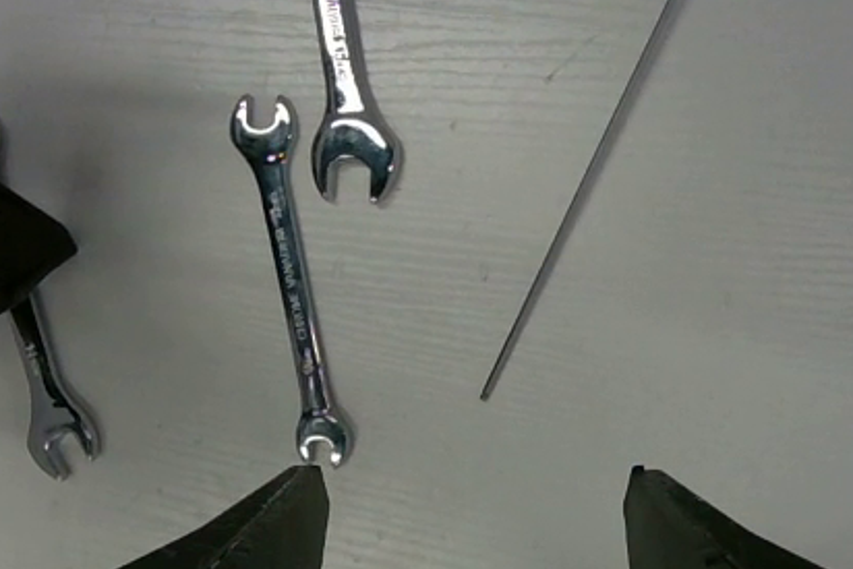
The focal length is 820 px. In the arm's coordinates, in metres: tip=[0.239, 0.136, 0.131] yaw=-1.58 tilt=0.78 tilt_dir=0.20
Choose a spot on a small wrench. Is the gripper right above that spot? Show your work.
Small wrench: at (56, 416)
Going straight down, the gripper lands at: (557, 397)
Gap right in the picture ≈ -0.194 m
Gap up in the picture ≈ -0.011 m
Picture right, in the arm's axes = (cos(yaw), sin(yaw)) = (cos(-1.58), sin(-1.58)) = (-0.009, -1.000)
Picture up, in the arm's axes = (-sin(yaw), cos(yaw)) = (1.000, -0.009)
Move = gap right × picture right + gap up × picture up = -0.194 × (-0.009, -1.000) + (-0.011) × (1.000, -0.009) = (-0.009, 0.194) m
New position = tip + move = (0.239, 0.136) + (-0.009, 0.194) = (0.230, 0.330) m
Distance to move = √((-0.009)² + 0.194²) = 0.194 m
Lined up (within 0.02 m)? 0.194 ≥ 0.02, so no
